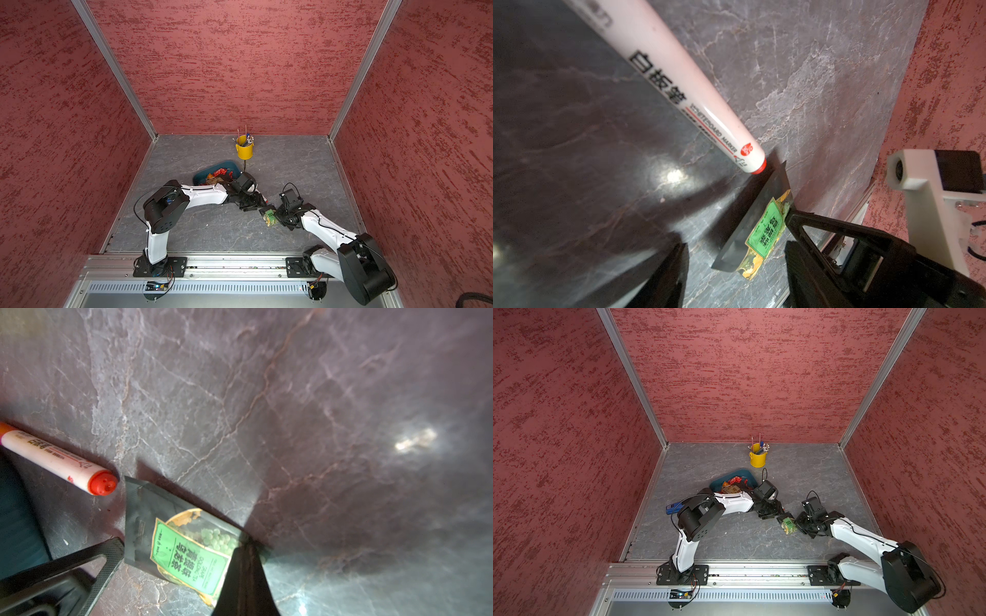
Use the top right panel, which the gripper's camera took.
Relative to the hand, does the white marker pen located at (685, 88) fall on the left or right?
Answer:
Going by the photo, left.
